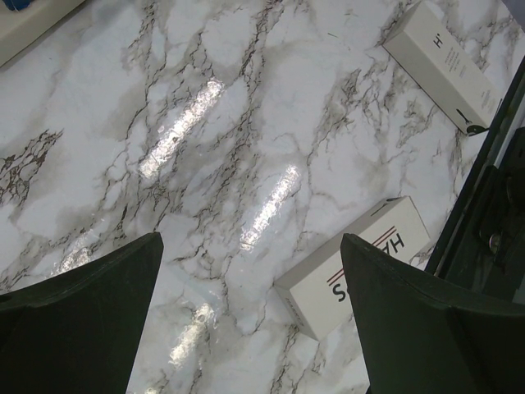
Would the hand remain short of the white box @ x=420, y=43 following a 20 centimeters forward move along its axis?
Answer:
Yes
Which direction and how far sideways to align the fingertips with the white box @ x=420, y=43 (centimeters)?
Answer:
right: 18.2
